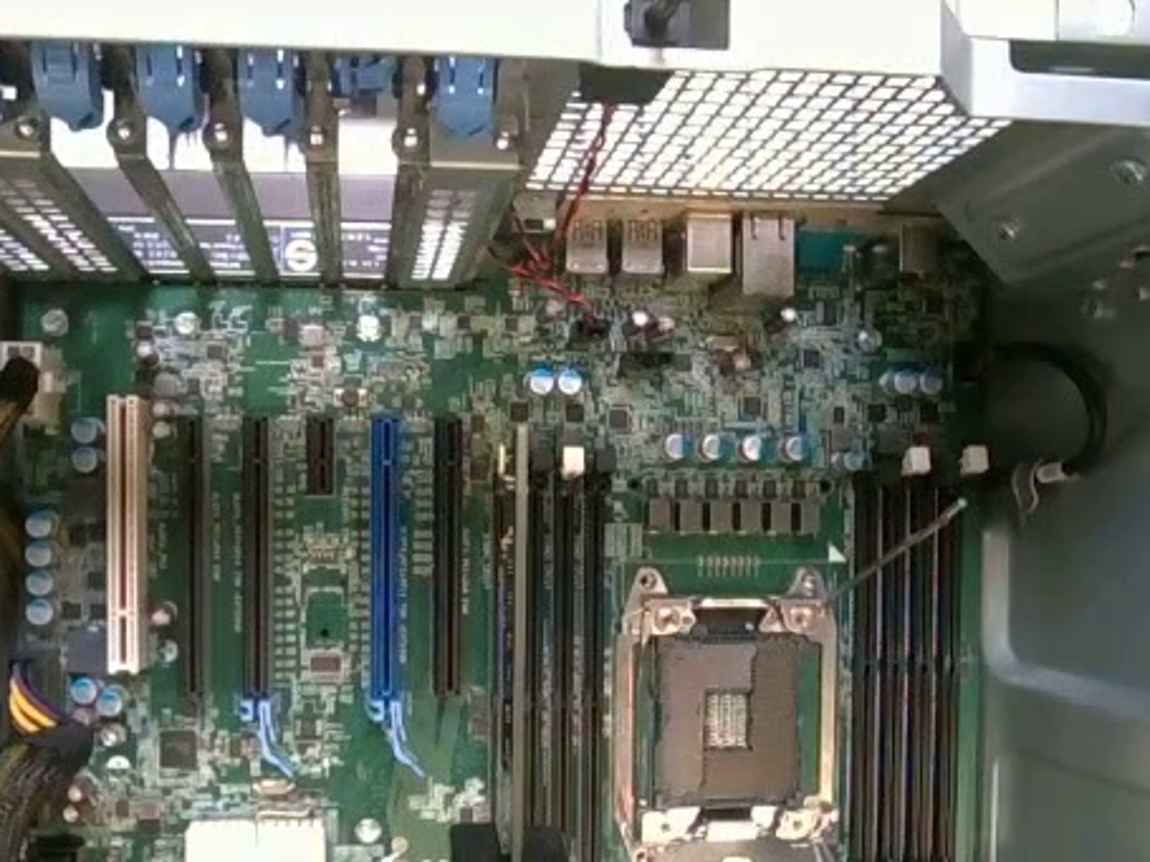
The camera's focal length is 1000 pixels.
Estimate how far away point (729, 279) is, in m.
0.314
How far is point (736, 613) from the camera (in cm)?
33.7
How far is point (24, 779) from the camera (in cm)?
24.5
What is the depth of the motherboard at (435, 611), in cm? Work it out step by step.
Physical size ≈ 31.9 cm
Edges: (23, 614), (973, 608)
Apparent size = sqrt((973 - 23)^2 + (614 - 608)^2) = 950 px
Distance from the camera = focal length * physical size / apparent size = 1000 * 31.9 / 950 = 33.6 cm
